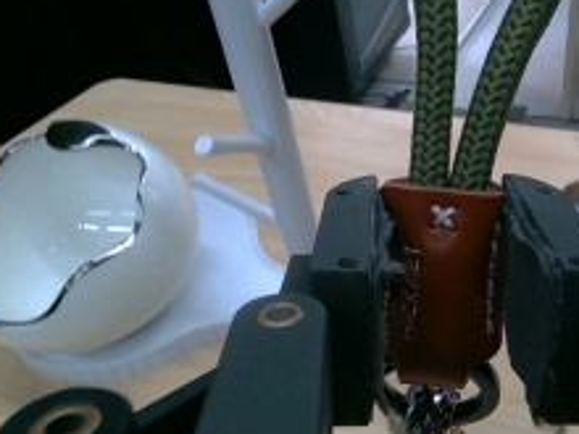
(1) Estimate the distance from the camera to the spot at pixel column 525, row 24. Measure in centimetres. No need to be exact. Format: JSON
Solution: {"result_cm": 8}
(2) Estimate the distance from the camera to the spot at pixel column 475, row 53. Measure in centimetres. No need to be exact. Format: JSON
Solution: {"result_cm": 191}
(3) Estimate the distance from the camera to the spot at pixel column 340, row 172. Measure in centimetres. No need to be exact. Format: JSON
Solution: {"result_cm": 46}
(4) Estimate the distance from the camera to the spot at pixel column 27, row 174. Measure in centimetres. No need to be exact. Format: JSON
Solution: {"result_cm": 38}
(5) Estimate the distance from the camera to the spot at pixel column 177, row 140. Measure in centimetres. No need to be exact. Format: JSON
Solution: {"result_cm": 55}
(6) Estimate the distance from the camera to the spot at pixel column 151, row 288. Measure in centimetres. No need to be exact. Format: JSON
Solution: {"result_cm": 32}
